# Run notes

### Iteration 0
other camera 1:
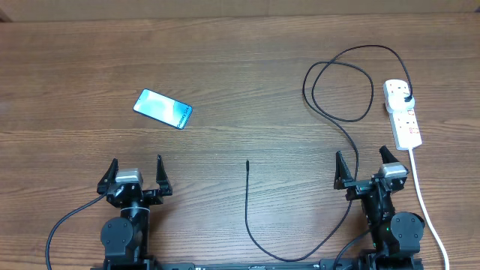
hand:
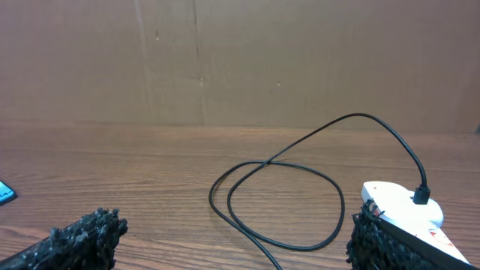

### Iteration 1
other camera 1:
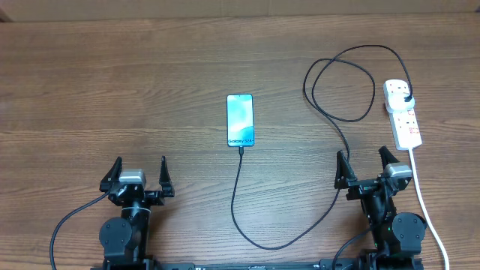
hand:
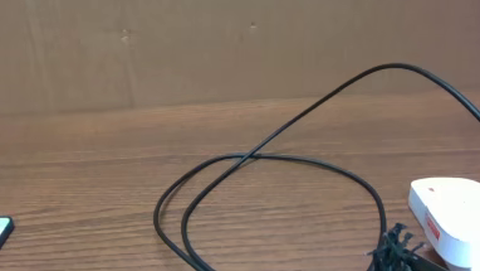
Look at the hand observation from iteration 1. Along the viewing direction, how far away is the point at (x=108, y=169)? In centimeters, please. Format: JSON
{"estimate_cm": 48.6}

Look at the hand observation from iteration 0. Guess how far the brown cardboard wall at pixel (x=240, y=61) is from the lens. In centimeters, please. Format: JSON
{"estimate_cm": 58.1}

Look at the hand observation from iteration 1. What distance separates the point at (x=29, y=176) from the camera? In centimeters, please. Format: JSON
{"estimate_cm": 48.0}

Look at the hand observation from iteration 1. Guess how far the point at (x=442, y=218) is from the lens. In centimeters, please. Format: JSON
{"estimate_cm": 31.2}

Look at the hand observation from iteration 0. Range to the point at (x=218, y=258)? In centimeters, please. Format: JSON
{"estimate_cm": 29.0}

